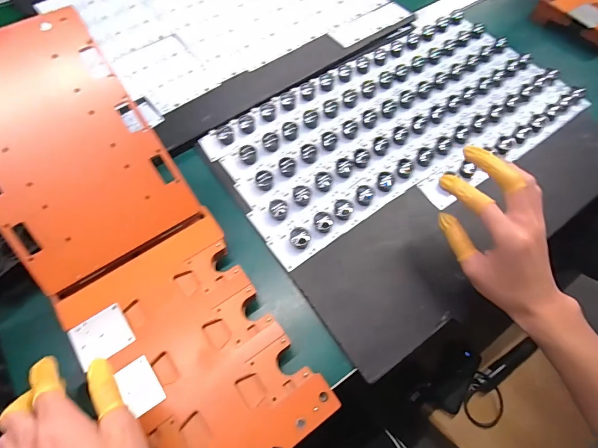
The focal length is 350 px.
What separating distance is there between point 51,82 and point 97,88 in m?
0.038

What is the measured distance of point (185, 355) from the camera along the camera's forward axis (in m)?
0.323

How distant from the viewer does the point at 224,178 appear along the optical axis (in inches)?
17.48

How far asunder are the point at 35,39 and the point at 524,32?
70.9 cm

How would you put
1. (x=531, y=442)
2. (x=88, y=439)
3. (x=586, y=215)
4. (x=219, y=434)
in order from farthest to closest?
(x=531, y=442)
(x=586, y=215)
(x=219, y=434)
(x=88, y=439)

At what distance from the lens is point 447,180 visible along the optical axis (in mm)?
334

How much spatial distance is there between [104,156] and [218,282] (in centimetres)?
16.7

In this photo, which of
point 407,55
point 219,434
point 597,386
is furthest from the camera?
point 407,55

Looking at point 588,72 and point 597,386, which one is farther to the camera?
point 588,72

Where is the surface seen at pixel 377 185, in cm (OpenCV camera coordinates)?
(9.8, -4.8, 43.7)

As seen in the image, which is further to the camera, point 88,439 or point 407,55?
point 407,55

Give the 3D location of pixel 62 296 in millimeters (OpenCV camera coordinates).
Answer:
(-231, 71, 346)

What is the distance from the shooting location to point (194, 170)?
447 millimetres

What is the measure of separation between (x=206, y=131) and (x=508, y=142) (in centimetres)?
39.3

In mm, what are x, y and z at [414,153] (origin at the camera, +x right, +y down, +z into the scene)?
(151, -92, 457)

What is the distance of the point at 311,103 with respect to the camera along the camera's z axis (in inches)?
19.65

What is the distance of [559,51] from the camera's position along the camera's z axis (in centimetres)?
57.9

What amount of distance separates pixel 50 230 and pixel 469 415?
0.904m

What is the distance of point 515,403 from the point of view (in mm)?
801

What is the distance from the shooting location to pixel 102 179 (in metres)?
0.348

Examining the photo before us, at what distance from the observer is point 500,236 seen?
1.014 feet

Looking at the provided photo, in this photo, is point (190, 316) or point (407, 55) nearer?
point (190, 316)

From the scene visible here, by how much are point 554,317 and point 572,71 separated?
47.1 cm
